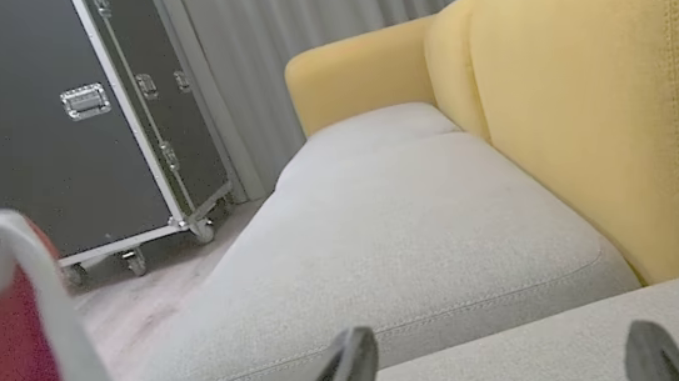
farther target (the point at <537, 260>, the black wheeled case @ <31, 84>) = black wheeled case @ <31, 84>
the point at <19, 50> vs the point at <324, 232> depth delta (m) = 1.73
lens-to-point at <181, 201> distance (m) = 2.80
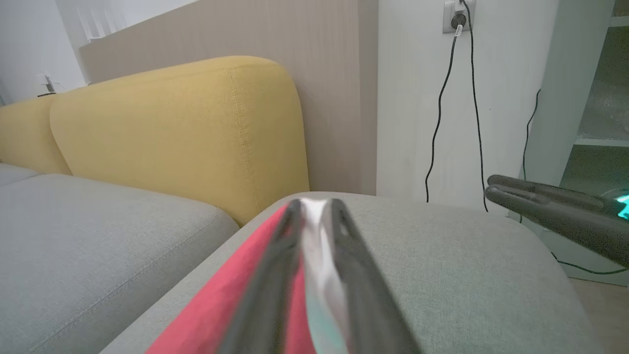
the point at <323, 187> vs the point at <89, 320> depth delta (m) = 0.54
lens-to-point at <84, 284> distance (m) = 0.38
